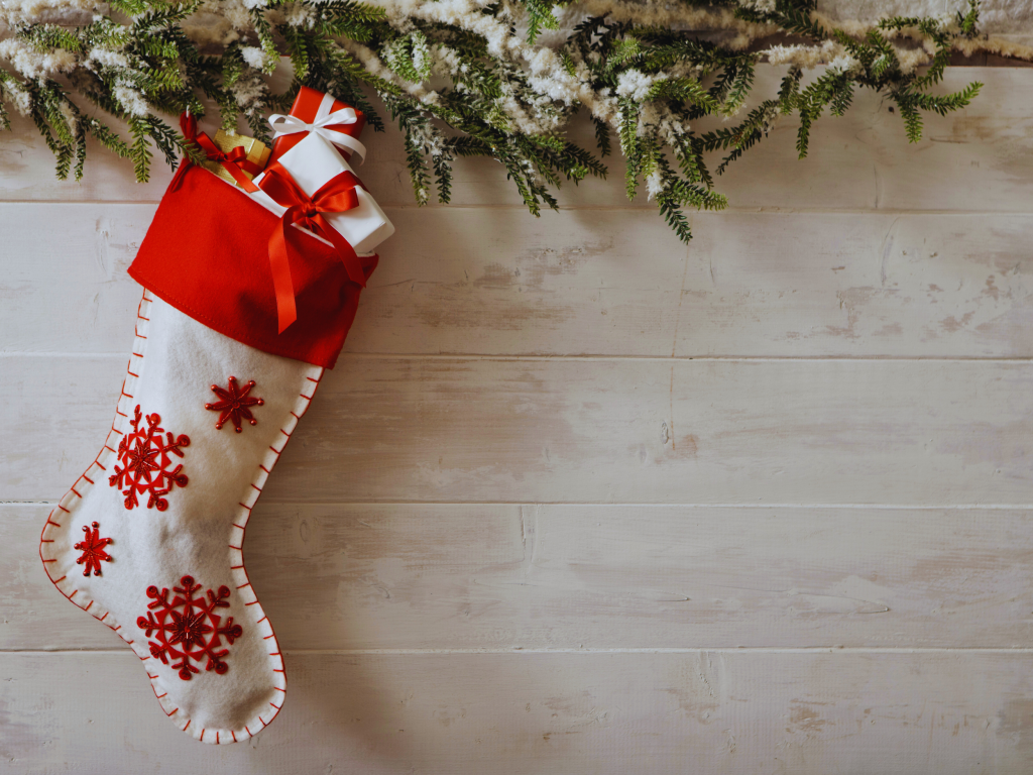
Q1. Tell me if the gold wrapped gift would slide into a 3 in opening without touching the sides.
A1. Yes

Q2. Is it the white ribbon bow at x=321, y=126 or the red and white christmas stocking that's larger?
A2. The red and white christmas stocking

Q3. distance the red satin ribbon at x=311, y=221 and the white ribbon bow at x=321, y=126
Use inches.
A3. Roughly 2.9 in

